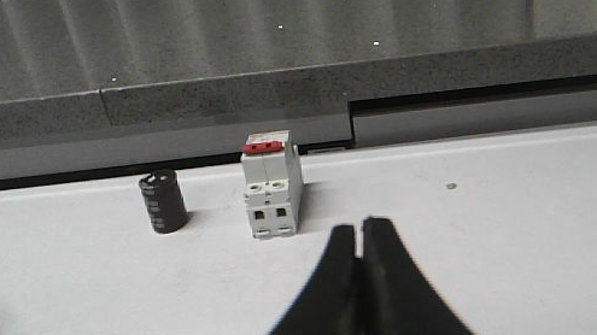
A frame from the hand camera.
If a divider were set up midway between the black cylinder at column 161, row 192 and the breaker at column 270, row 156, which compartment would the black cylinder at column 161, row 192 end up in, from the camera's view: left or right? Left
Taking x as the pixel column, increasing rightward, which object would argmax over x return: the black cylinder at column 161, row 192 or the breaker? The breaker
